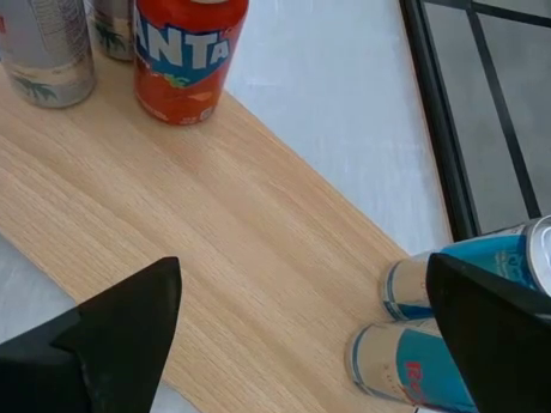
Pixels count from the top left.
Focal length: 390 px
which way should the gripper go, right or left, to give the silver Diet can at pixel column 543, row 253 more room?
a: left b: right
-> a
To get to the orange Fanta can at pixel column 186, row 29 in this view, which way must the silver Diet can at pixel column 543, row 253 slide, left or right?
a: right b: left
-> b
Picture-wise, does getting the orange Fanta can at pixel column 186, row 29 to the silver Diet can at pixel column 543, row 253 require moving it down or up?
a: up b: down
-> b
